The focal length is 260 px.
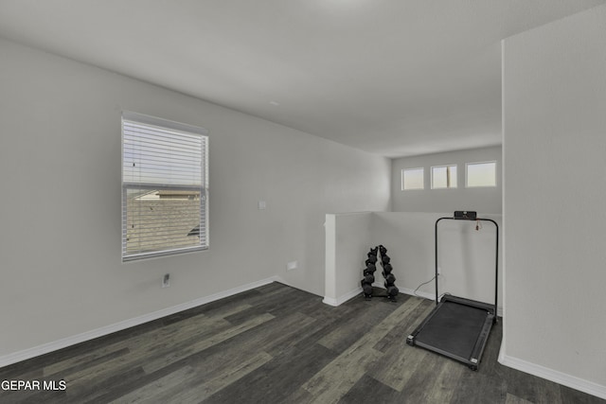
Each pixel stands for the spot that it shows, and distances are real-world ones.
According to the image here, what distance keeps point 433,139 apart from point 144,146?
5.35 m

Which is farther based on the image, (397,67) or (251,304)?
(251,304)

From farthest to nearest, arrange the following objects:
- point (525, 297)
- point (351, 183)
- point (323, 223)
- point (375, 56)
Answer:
point (351, 183), point (323, 223), point (375, 56), point (525, 297)

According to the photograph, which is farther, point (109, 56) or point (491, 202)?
point (491, 202)

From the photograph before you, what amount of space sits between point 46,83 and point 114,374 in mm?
2549

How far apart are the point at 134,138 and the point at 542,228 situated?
3.85m

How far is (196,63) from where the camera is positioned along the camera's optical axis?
8.06ft

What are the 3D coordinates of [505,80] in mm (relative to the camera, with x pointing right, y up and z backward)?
(1632, 979, -2066)

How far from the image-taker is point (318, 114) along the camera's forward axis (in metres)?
3.94

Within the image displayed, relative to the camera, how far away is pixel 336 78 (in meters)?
2.77

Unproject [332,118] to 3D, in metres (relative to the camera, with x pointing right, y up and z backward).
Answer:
(0.48, 1.34, -4.13)

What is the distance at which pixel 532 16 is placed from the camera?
71.6 inches

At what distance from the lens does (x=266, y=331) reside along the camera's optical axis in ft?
8.58

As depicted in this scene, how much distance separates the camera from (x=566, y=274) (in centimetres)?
184

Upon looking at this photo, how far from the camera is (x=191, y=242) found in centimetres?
328

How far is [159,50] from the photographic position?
7.35 feet

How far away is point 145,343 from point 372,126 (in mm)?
4418

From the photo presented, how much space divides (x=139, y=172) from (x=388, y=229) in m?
3.30

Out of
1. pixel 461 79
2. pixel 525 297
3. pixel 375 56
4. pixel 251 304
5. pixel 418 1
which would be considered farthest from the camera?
pixel 251 304

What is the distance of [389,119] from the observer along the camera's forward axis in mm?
4219

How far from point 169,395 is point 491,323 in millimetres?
2946

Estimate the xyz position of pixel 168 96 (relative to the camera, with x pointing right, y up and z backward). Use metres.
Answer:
(-1.60, 1.25, -3.04)

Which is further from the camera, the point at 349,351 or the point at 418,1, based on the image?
the point at 349,351
